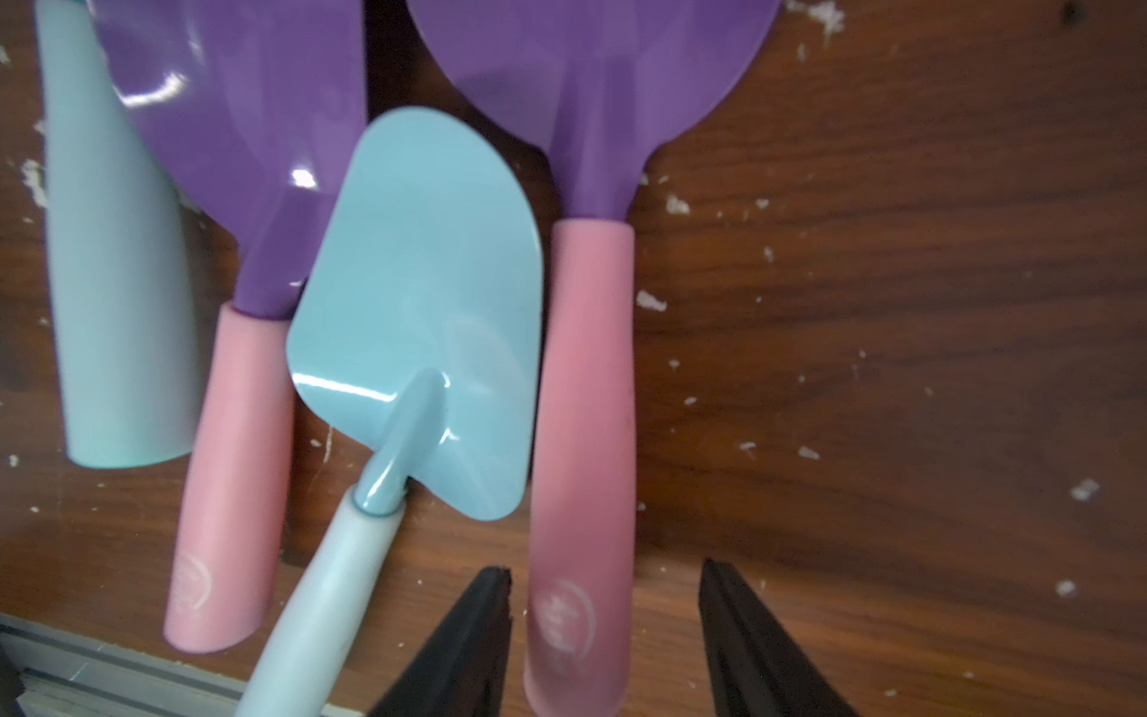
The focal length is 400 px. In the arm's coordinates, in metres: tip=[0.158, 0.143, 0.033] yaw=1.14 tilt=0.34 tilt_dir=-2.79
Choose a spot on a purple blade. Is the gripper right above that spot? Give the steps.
Purple blade: at (595, 78)
Going straight down, the gripper lands at: (609, 593)
Offset right in the picture ≈ -0.008 m
Offset up in the picture ≈ 0.105 m
Picture right, in the arm's axes = (cos(yaw), sin(yaw)) = (cos(1.14), sin(1.14)) = (0.418, 0.909)
Picture up, in the arm's axes = (-sin(yaw), cos(yaw)) = (-0.909, 0.418)
Move = offset right × picture right + offset up × picture up = -0.008 × (0.418, 0.909) + 0.105 × (-0.909, 0.418) = (-0.099, 0.037) m
Target = tip + move = (0.158, 0.143) + (-0.099, 0.037) = (0.059, 0.180) m
Length of the move = √((-0.099)² + 0.037²) = 0.106 m
Lined up (within 0.02 m)? 0.106 ≥ 0.02, so no
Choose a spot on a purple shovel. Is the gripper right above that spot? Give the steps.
Purple shovel: at (241, 83)
Going straight down, the gripper lands at: (609, 593)
Offset right in the picture ≈ -0.090 m
Offset up in the picture ≈ 0.108 m
Picture right, in the arm's axes = (cos(yaw), sin(yaw)) = (cos(1.14), sin(1.14)) = (0.418, 0.909)
Picture up, in the arm's axes = (-sin(yaw), cos(yaw)) = (-0.909, 0.418)
Move = offset right × picture right + offset up × picture up = -0.090 × (0.418, 0.909) + 0.108 × (-0.909, 0.418) = (-0.136, -0.037) m
Target = tip + move = (0.158, 0.143) + (-0.136, -0.037) = (0.022, 0.106) m
Length of the move = √((-0.136)² + (-0.037)²) = 0.141 m
Lined up (within 0.02 m)? 0.141 ≥ 0.02, so no
